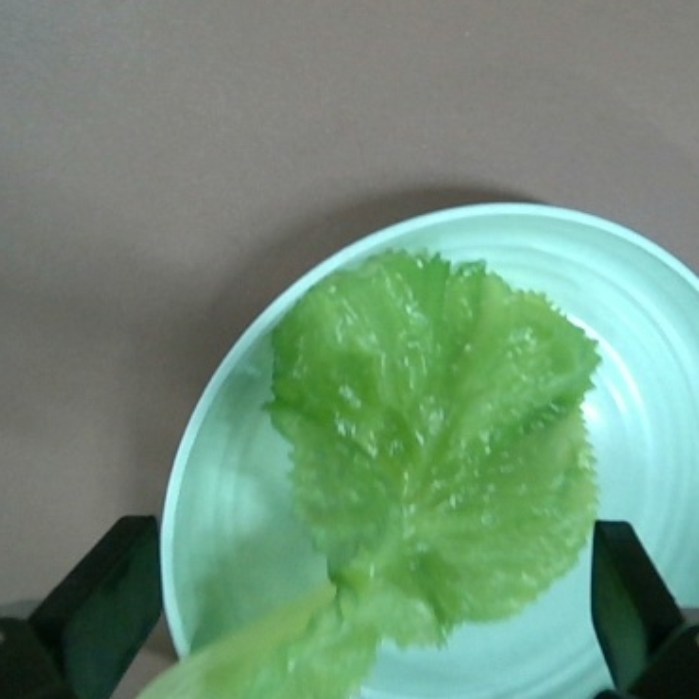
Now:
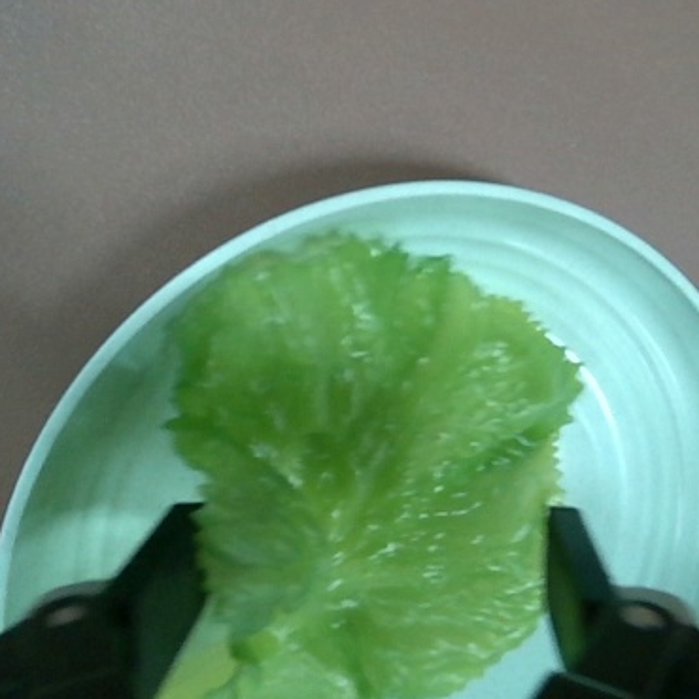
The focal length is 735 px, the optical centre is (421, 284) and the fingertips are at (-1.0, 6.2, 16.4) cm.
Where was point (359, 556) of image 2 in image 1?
[427, 508]
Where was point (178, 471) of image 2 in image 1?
[279, 442]
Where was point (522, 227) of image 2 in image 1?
[543, 233]
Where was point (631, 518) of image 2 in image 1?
[656, 465]
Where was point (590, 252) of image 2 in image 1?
[603, 249]
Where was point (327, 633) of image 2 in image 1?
[407, 571]
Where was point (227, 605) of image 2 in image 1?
[321, 542]
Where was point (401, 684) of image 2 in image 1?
[469, 609]
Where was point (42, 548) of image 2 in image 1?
[193, 504]
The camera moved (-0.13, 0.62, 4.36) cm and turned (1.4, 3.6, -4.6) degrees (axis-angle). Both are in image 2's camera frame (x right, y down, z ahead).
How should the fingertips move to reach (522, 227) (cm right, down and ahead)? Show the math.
In image 1: (543, 233)
Lens distortion: small
Corrected for the turn = (543, 233) rotated by (-1.4, -3.6, 4.6) degrees = (499, 259)
Shift in y = 259 - 227 = 32 px
Pixels from centre = 259 - 284 = -25 px
Depth = (focal length · move down - pixels from centre · move ahead) / shift = (735 · 0.62 - (-25) · 4.36) / 32 = (455.7 - (-109)) / 32 = 564.7 / 32 = 17.6 cm
Right of the camera = (x - centre x) · depth / focal length = (522 - 421) · 17.6 / 735 = 2.4 cm
Down from the camera = (y - centre y) · depth / focal length = (227 - 284) · 17.6 / 735 = -1.4 cm
From the fingertips = (right, down, depth) - fingertips = (2.4, -1.4, 17.6) - (-1.0, 6.2, 16.4) = (3.4, -7.6, 1.2) cm
Is that point where the fingertips would close? no
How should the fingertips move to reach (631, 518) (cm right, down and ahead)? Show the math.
In image 1: (656, 465)
Lens distortion: small
Corrected for the turn = (656, 465) rotated by (-1.4, -3.6, 4.6) degrees = (592, 497)
Shift in x = 592 - 631 = -39 px
Pixels from centre = 592 - 421 = 171 px
Depth = (focal length · move right - pixels from centre · move ahead) / shift = (735 · (-0.13) - 171 · 4.36) / (-39) = (-95.55 - 745.56) / (-39) = -841.11 / (-39) = 21.6 cm
Right of the camera = (x - centre x) · depth / focal length = (631 - 421) · 21.6 / 735 = 6.2 cm
Down from the camera = (y - centre y) · depth / focal length = (518 - 284) · 21.6 / 735 = 6.9 cm
From the fingertips = (right, down, depth) - fingertips = (6.2, 6.9, 21.6) - (-1.0, 6.2, 16.4) = (7.2, 0.7, 5.2) cm
Is that point where the fingertips would close? no
